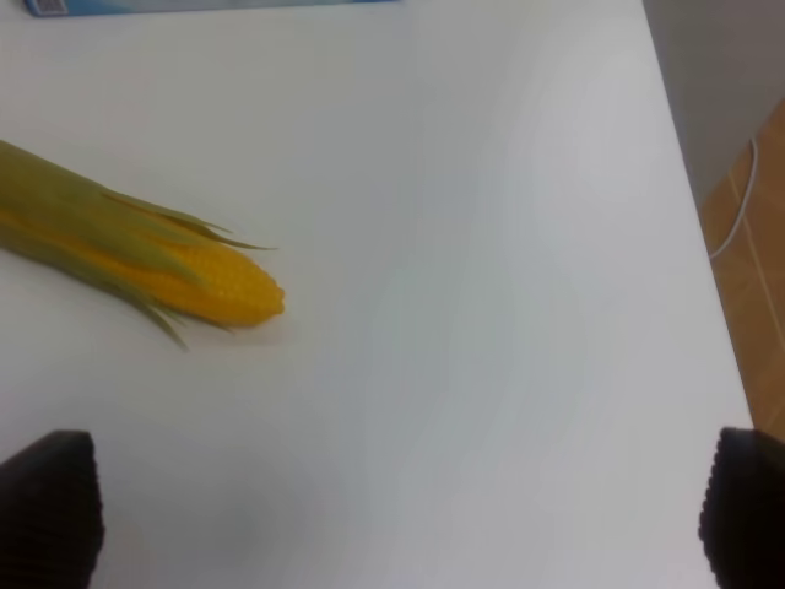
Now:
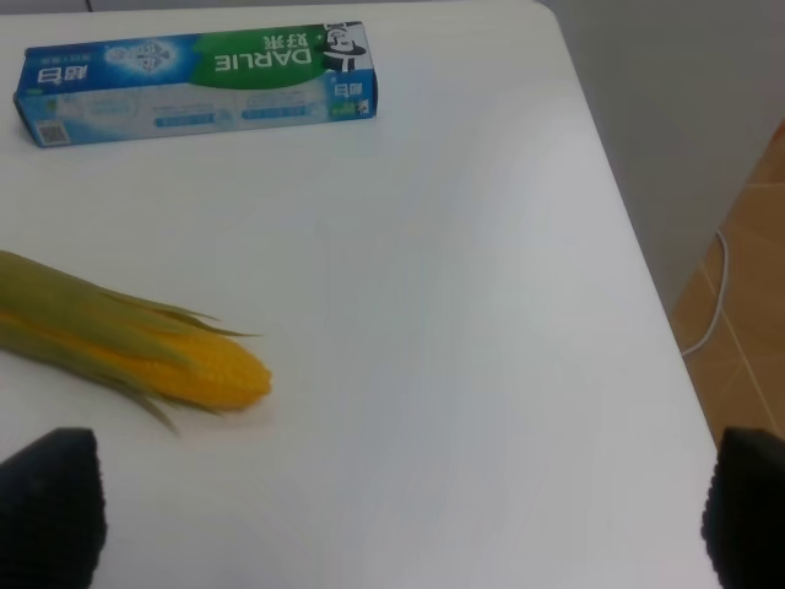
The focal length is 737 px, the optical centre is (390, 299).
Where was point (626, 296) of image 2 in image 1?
[667, 224]
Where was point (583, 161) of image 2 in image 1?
[633, 67]
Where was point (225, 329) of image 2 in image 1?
[236, 238]
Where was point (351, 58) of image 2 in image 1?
out of view
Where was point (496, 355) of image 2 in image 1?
[522, 282]
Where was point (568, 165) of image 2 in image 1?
[616, 70]
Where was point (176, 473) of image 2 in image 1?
[183, 389]
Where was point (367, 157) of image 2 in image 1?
[395, 50]
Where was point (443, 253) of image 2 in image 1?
[473, 166]
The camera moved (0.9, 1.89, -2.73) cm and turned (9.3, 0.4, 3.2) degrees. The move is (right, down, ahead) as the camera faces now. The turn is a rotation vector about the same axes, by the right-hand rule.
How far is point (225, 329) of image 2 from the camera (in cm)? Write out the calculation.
Same point in image 1: (236, 238)
Lens distortion: small
Corrected for the turn = (236, 238) rotated by (-9.3, -0.4, -3.2) degrees = (231, 367)
Shift in y = 367 - 329 = 38 px
Pixels from centre = 367 - 299 = 68 px
Depth = (focal length * move down - pixels from centre * move ahead) / shift = (737 * 1.89 - 68 * (-2.73)) / 38 = (1392.93 - (-185.64)) / 38 = 1578.57 / 38 = 41.5 cm
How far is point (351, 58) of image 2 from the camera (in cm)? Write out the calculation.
Same point in image 1: out of view, so can't triangulate
Depth ~ 50.5 cm
